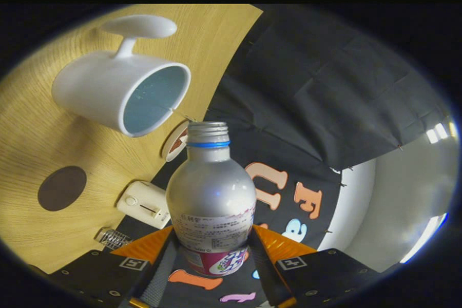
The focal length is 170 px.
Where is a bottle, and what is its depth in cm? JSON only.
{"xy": [210, 190], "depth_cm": 9.5}
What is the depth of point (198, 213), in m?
0.096
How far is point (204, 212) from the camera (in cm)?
9.6
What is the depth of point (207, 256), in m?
0.110
